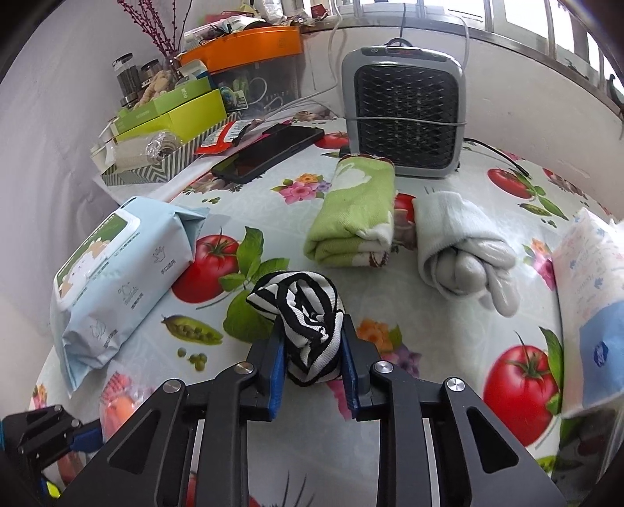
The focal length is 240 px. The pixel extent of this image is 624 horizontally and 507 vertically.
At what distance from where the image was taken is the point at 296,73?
46.1cm

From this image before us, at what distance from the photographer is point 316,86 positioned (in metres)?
0.487

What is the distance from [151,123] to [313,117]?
0.997 ft

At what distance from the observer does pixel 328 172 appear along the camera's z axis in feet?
0.808

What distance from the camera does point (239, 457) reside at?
0.141 feet

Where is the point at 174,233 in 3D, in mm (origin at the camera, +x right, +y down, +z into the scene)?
(-98, -21, 152)

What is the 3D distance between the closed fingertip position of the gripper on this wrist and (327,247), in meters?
0.047

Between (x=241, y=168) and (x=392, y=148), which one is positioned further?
(x=241, y=168)

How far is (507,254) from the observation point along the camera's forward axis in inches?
3.77

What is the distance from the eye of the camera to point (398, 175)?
22.5 centimetres

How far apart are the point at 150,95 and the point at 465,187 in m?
0.825

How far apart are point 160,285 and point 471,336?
0.699 feet

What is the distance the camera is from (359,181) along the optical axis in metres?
0.165

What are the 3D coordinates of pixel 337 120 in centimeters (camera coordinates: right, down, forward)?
(4.9, -25.3, 37.5)

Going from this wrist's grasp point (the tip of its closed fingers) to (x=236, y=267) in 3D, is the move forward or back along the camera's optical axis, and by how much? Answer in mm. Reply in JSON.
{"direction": "forward", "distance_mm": 43}

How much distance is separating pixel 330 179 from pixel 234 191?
0.105 metres

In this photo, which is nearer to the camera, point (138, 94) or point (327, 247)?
point (327, 247)

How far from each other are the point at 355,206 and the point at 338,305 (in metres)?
0.064

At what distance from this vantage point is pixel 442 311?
12.7 centimetres

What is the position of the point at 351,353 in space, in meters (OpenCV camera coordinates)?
(0.016, 0.035, 0.086)

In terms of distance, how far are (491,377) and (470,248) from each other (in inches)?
2.96

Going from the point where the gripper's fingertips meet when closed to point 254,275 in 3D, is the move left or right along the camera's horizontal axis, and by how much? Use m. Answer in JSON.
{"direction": "left", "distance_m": 0.040}

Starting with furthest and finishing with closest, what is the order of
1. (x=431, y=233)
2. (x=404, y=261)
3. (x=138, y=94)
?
(x=138, y=94), (x=404, y=261), (x=431, y=233)

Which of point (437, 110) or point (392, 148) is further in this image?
point (392, 148)

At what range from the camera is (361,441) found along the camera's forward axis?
9.0 centimetres

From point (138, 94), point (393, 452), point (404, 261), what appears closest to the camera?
point (393, 452)

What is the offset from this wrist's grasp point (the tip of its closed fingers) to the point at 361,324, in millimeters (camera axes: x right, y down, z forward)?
(28, -1, 2)
